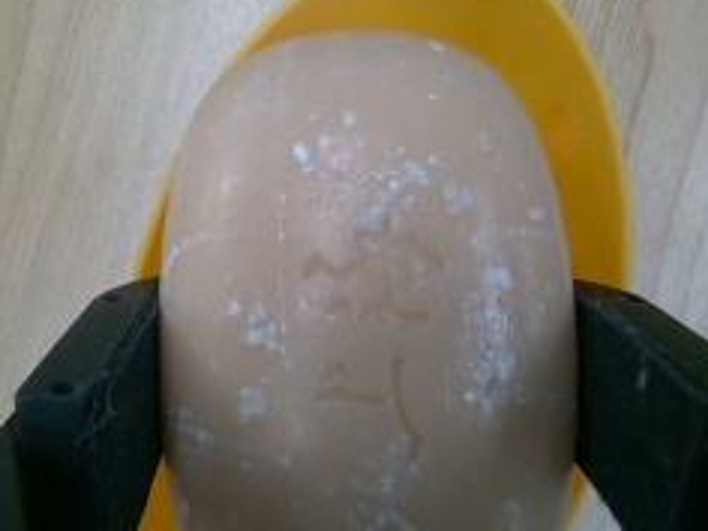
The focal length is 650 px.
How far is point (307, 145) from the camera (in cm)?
7.3
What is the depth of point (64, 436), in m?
0.07
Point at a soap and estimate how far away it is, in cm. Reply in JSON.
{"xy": [370, 319], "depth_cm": 6.7}
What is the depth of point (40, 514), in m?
0.07
